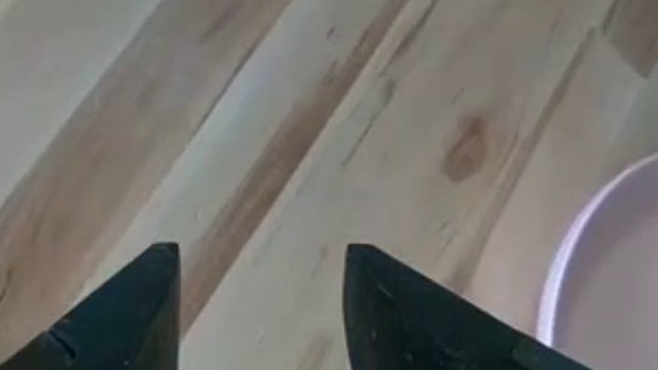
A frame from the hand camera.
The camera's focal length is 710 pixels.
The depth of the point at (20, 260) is 9.9 inches.
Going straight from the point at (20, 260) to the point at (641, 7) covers 13.4 inches.
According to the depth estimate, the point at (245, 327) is 11.5 inches from the camera.
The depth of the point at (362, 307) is 3.9 inches.
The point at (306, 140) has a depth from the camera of 12.1 inches.
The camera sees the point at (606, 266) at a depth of 14.8 inches.
